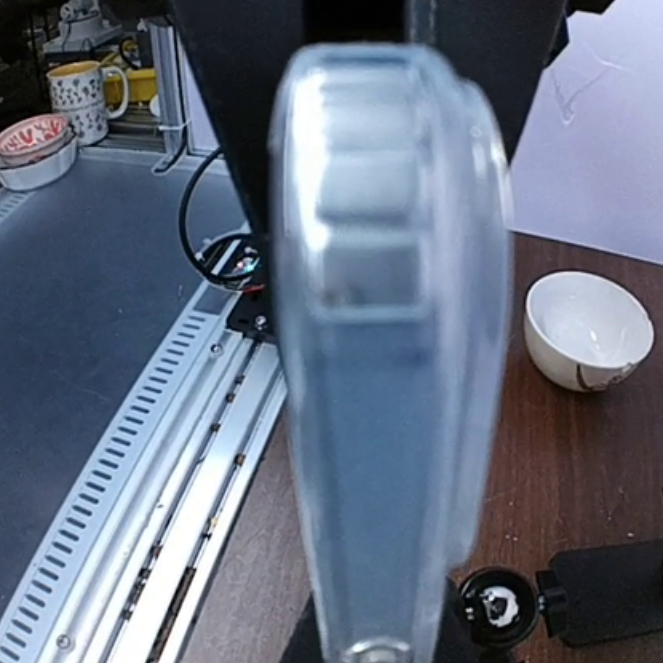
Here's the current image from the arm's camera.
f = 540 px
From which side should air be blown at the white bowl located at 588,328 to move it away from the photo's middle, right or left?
left

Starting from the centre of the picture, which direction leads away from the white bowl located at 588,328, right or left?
left

